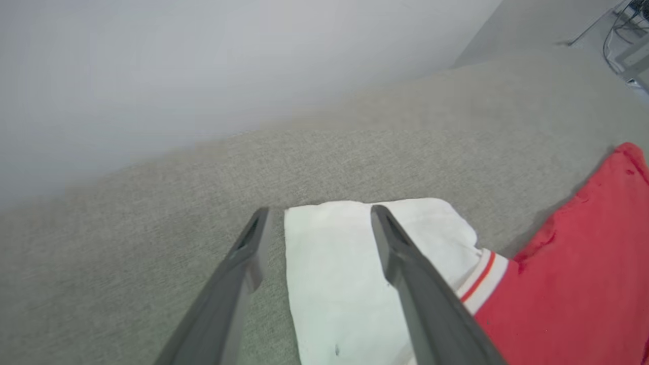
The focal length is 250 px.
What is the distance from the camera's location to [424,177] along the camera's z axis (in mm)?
261

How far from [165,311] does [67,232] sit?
0.097 meters

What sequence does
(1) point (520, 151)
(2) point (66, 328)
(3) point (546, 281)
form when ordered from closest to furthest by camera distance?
(2) point (66, 328) → (3) point (546, 281) → (1) point (520, 151)

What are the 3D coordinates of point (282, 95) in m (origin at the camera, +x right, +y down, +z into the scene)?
(-0.066, -0.122, 0.390)

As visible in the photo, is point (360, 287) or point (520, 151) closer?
point (360, 287)

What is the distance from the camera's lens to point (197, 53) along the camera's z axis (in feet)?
0.919

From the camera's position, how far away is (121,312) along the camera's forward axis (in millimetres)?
155

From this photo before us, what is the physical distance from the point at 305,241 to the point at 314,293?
0.039 m

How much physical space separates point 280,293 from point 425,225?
0.460ft

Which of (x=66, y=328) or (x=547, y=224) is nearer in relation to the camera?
(x=66, y=328)

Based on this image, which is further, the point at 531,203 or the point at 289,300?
the point at 531,203

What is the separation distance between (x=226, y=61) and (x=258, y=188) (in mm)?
184

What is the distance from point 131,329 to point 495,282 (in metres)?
0.277

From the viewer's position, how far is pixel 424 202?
24.2cm

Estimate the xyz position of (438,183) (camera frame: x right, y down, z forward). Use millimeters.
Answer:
(120, 11, 260)

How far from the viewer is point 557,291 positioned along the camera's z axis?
22.0 cm

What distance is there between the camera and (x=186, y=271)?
0.174 meters

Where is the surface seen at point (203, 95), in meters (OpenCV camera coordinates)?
(-0.160, -0.104, 0.329)

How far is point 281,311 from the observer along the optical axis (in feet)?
0.565

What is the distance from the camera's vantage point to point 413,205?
238 mm

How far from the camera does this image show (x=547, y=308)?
0.694 feet

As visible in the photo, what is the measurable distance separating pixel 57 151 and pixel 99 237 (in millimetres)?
226

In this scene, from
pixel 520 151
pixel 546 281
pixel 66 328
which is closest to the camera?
pixel 66 328
